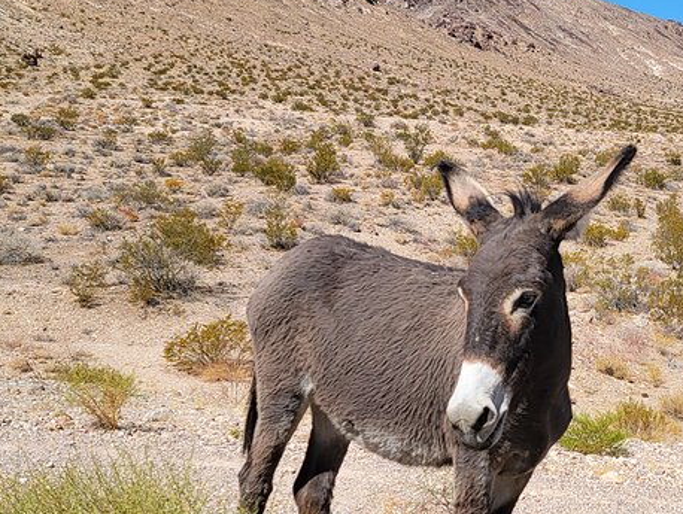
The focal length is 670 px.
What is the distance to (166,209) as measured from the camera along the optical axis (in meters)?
19.7

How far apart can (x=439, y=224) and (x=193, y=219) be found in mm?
7431

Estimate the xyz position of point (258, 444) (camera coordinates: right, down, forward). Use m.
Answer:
(-0.53, 1.20, 4.33)

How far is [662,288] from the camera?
49.5ft

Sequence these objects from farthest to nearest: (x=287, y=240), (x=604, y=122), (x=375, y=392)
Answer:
(x=604, y=122)
(x=287, y=240)
(x=375, y=392)

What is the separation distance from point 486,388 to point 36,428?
6.63 metres

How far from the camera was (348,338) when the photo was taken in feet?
13.6

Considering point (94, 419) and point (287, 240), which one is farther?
point (287, 240)

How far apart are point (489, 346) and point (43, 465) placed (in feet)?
18.0

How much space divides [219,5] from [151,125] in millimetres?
55247

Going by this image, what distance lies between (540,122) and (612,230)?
2398cm

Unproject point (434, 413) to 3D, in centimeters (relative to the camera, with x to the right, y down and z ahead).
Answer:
(53, 88, 376)

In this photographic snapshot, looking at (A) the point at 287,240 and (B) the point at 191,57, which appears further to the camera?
(B) the point at 191,57

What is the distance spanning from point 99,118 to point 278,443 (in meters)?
30.3

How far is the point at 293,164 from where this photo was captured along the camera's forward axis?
26.1 meters

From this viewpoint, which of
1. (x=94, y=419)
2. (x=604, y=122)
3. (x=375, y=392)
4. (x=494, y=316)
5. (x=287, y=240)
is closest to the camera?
(x=494, y=316)

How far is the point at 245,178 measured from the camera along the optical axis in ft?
78.5

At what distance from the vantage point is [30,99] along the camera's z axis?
114 feet

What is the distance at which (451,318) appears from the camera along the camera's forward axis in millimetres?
3928

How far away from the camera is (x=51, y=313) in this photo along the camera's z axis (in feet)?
43.3

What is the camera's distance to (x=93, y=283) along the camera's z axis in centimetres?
1424

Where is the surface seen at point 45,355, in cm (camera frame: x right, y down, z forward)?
(-478, 160, 1116)

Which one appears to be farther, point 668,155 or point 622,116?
point 622,116
